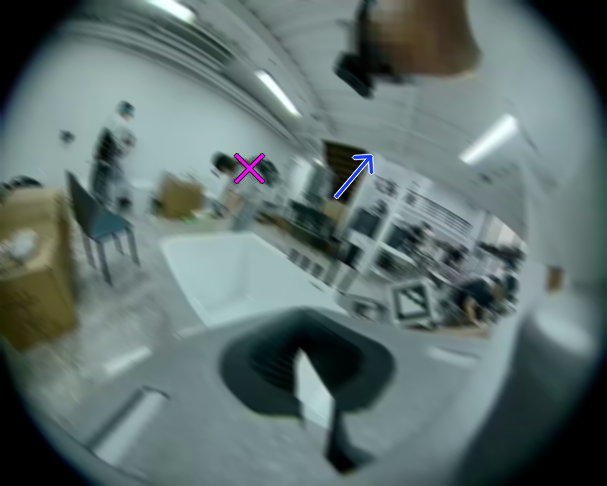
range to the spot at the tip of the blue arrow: 3.2 meters
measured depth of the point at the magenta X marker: 1.5 meters
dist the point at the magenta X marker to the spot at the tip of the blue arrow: 3.2 meters
